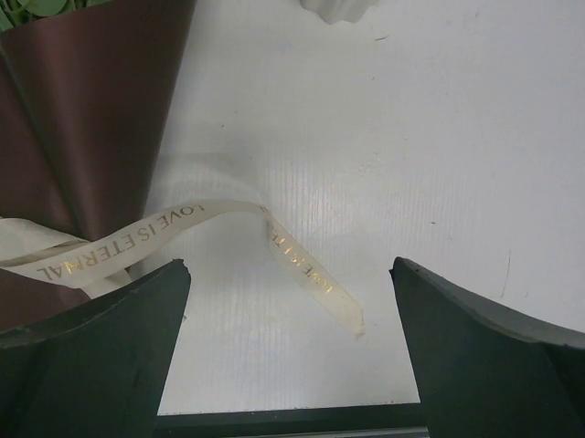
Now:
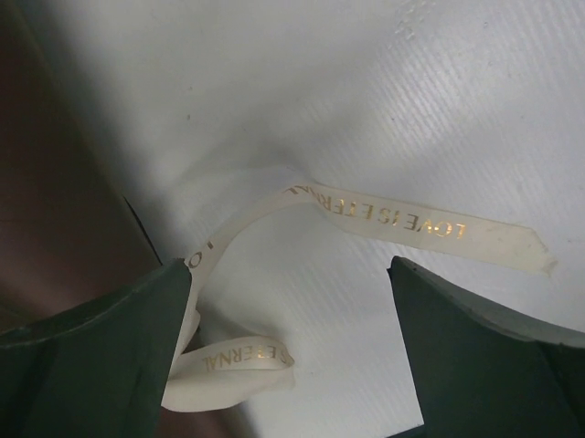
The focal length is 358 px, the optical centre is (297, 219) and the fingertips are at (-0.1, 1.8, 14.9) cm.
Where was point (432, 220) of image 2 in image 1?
[319, 274]
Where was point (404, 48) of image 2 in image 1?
[356, 177]
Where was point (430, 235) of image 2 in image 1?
[312, 283]
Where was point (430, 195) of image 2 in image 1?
[325, 259]
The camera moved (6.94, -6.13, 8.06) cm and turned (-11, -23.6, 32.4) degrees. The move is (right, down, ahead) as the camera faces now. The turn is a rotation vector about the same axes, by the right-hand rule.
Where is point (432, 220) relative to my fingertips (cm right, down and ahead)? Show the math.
Same point in image 1: (319, 274)
Lens distortion: small
With the camera's turn undone = (319, 274) rotated by (11, 23.6, -32.4) degrees = (482, 142)
Disparity in y = 142 - 220 = -78 px
Pixels from centre = 142 - 219 = -77 px
Depth = (focal length * move down - pixels from centre * move ahead) / disparity = (358 * (-6.13) - (-77) * 8.06) / (-78) = (-2194.54 - (-620.62)) / (-78) = -1573.92 / (-78) = 20.2 cm
Right of the camera = (x - centre x) * depth / focal length = (432 - 297) * 20.2 / 358 = 7.6 cm
Down from the camera = (y - centre y) * depth / focal length = (220 - 219) * 20.2 / 358 = 0.1 cm
From the fingertips = (right, down, depth) - fingertips = (7.6, 0.1, 20.2) - (-0.1, 1.8, 14.9) = (7.7, -1.7, 5.3) cm
Between the fingers? no
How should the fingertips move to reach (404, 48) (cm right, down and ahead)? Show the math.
Same point in image 1: (356, 177)
Lens distortion: small
With the camera's turn undone = (356, 177) rotated by (11, 23.6, -32.4) degrees = (465, 17)
Disparity in x = 465 - 404 = 61 px
Pixels from centre = 465 - 297 = 168 px
Depth = (focal length * move right - pixels from centre * move ahead) / disparity = (358 * 6.94 - 168 * 8.06) / 61 = (2484.52 - 1354.08) / 61 = 1130.44 / 61 = 18.5 cm
Right of the camera = (x - centre x) * depth / focal length = (404 - 297) * 18.5 / 358 = 5.5 cm
Down from the camera = (y - centre y) * depth / focal length = (48 - 219) * 18.5 / 358 = -8.8 cm
From the fingertips = (right, down, depth) - fingertips = (5.5, -8.8, 18.5) - (-0.1, 1.8, 14.9) = (5.6, -10.6, 3.6) cm
Between the fingers? no
